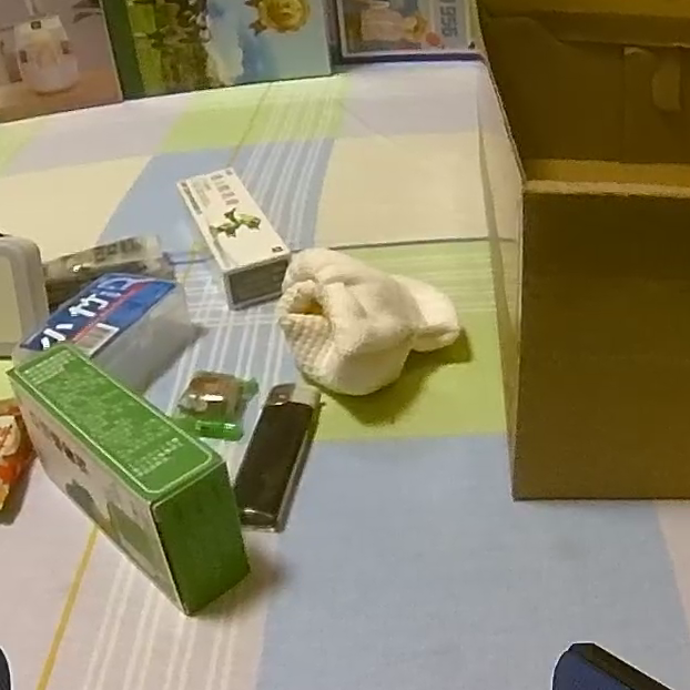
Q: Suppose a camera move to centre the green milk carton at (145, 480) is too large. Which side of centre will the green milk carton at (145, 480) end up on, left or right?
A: right
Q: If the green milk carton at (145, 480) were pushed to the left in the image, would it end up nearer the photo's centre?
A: no
